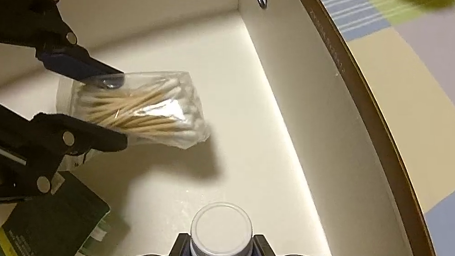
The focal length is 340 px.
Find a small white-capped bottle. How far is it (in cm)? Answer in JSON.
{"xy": [221, 231], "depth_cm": 11.9}
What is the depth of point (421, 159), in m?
0.217
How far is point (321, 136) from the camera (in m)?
0.167
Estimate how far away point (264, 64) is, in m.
0.237
